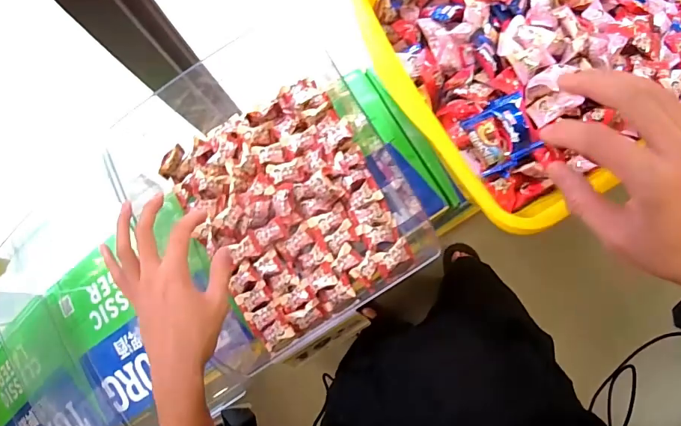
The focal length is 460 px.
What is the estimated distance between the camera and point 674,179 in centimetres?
18.6

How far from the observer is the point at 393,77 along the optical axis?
1.087 feet

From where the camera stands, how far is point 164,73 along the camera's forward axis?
1.612 feet

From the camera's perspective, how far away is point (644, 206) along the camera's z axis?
0.199 m

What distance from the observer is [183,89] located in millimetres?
577

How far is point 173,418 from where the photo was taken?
1.157ft

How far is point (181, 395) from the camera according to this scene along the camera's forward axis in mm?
353

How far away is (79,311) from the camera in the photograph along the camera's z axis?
1.896 ft
